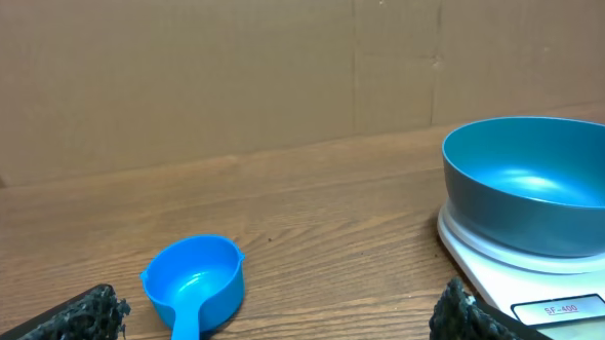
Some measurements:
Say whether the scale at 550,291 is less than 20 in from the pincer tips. Yep
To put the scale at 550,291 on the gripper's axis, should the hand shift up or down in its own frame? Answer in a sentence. You'd move down.
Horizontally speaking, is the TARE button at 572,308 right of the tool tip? Yep
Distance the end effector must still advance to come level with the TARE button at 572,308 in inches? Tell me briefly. 4.3 in or so.
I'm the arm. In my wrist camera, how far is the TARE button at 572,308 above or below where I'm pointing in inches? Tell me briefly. 4.6 in down.
